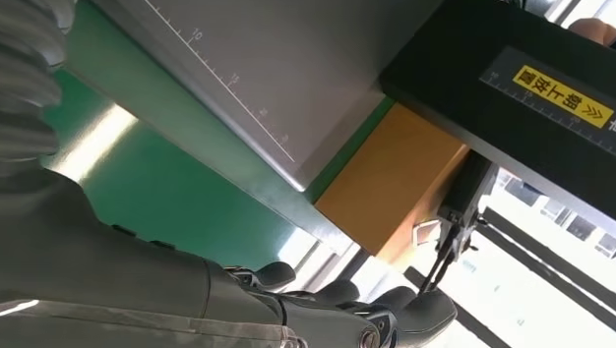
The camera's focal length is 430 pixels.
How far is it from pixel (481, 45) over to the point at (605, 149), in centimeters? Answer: ~15.6 cm
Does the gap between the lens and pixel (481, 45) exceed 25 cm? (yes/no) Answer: Yes.
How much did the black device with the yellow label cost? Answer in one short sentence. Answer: I can't tell its price from the photo.
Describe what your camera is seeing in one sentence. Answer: A dark robotic hand is near a brown box held between a grey panel with a printed ruler scale and a black device with a yellow label, above a shiny green surface.
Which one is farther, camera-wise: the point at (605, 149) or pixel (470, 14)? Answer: Pixel (470, 14) is the more distant one.
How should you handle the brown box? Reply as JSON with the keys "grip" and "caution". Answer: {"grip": "Hold it by two opposite sides with gentle, even pressure.", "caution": "Avoid knocking the black device and the grey panel next to it."}
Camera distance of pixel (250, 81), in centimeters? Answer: 32.4 cm, roughly.
